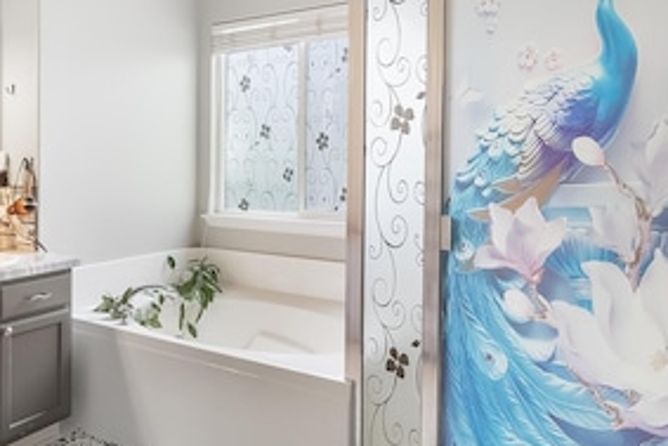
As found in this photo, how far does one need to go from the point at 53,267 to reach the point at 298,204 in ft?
5.06

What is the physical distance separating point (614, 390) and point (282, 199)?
2228 millimetres

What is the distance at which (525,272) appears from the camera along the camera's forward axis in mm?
1738

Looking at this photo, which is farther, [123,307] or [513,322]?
[123,307]

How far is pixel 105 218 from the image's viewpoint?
118 inches

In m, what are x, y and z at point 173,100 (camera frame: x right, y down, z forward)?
(-1.06, -0.80, 3.42)

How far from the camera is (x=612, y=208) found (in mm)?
1633

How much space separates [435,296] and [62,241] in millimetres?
1933

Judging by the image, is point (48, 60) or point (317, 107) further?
point (317, 107)

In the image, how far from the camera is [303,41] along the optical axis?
10.9ft

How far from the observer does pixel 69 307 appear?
251 centimetres

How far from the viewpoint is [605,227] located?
164 cm

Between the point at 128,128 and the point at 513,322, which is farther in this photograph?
the point at 128,128

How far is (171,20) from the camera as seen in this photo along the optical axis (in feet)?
10.9

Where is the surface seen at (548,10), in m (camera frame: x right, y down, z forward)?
(0.59, -0.61, 1.64)

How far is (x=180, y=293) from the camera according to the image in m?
3.24

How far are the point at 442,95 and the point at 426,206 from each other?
1.16 ft

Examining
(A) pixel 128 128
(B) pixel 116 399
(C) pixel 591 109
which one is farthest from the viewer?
(A) pixel 128 128

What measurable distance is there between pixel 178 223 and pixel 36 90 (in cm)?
129

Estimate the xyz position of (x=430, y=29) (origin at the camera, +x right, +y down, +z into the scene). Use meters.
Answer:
(0.29, -0.62, 1.77)

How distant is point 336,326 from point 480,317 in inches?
56.1

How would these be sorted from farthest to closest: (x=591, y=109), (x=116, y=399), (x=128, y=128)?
(x=128, y=128) → (x=116, y=399) → (x=591, y=109)

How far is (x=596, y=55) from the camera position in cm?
160
